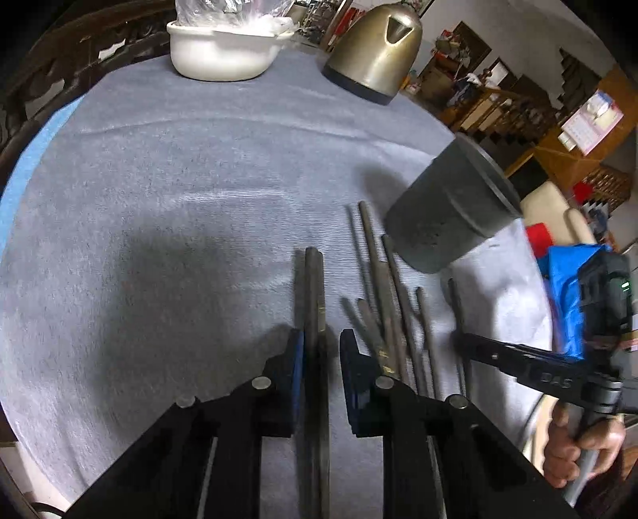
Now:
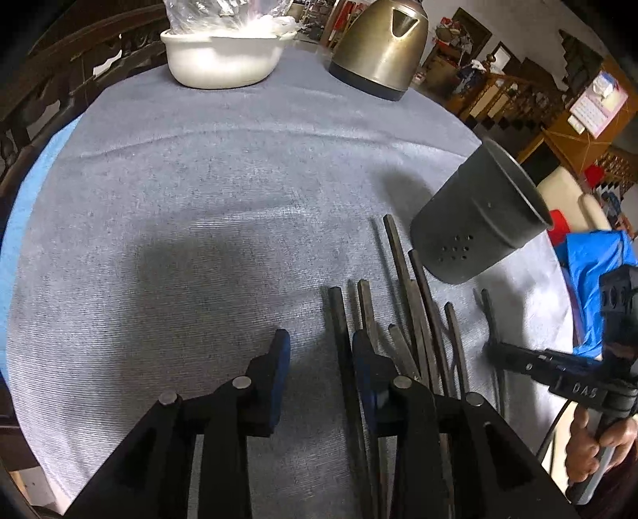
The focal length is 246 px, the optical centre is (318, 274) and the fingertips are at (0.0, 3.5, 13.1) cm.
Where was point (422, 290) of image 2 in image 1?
[393, 274]
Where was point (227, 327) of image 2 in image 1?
[203, 292]
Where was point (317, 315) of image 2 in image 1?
[289, 287]
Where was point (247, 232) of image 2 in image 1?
[229, 208]
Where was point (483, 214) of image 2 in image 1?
[453, 201]
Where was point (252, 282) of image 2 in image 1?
[229, 252]
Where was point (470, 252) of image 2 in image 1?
[440, 238]
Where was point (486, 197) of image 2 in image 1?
[456, 186]
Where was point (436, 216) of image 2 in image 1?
[409, 205]
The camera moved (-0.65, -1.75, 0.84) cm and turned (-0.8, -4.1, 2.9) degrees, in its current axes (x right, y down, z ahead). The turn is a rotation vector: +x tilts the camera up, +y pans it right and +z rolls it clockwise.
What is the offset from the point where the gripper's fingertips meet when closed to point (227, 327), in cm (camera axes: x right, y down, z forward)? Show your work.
In image 1: (203, 292)
Lens distortion: small
With the camera's turn undone = (203, 292) rotated by (0.8, 4.1, -2.9) degrees = (225, 293)
Disparity in y = 293 - 327 = -34 px
Pixels from centre = 293 - 274 = 19 px
Depth = (focal length * move down - pixels from centre * move ahead) / disparity = (246 * (-1.75) - 19 * 0.84) / (-34) = (-430.5 - 15.96) / (-34) = -446.46 / (-34) = 13.1 cm
Right of the camera ≈ -5.2 cm
Down from the camera ≈ 3.1 cm
Offset = (right, down, depth) - fingertips = (-5.2, 3.1, 13.1) - (0.0, 3.5, 13.1) = (-5.2, -0.4, 0.0) cm
Would the fingertips close on that exact spot? no
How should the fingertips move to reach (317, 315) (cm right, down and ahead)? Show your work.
In image 1: (289, 287)
Lens distortion: small
With the camera's turn undone = (289, 287) rotated by (0.8, 4.1, -2.9) degrees = (307, 284)
Disparity in y = 284 - 315 = -31 px
Pixels from centre = 284 - 274 = 10 px
Depth = (focal length * move down - pixels from centre * move ahead) / disparity = (246 * (-1.75) - 10 * 0.84) / (-31) = (-430.5 - 8.4) / (-31) = -438.9 / (-31) = 14.2 cm
Right of the camera = (x - centre x) * depth / focal length = (317 - 318) * 14.2 / 246 = -0.1 cm
Down from the camera = (y - centre y) * depth / focal length = (315 - 274) * 14.2 / 246 = 2.4 cm
Offset = (right, down, depth) - fingertips = (-0.1, 2.4, 14.2) - (0.0, 3.5, 13.1) = (-0.1, -1.1, 1.1) cm
Would the fingertips close on that exact spot? maybe
